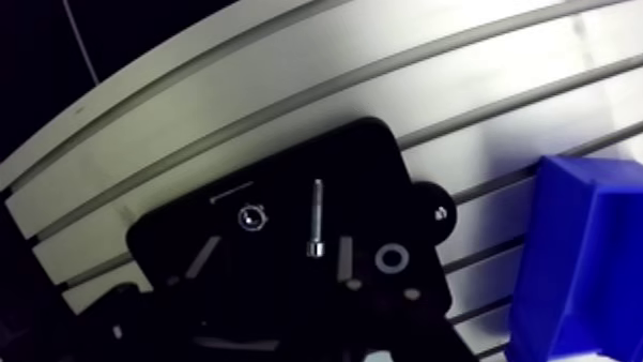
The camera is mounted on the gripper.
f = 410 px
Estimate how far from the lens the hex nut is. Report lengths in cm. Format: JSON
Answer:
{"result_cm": 26.1}
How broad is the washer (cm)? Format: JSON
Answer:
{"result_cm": 2.3}
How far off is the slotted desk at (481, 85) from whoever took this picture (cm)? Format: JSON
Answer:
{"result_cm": 24.1}
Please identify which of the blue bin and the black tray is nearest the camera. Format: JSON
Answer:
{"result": "black tray"}
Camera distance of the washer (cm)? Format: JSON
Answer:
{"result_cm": 27.7}
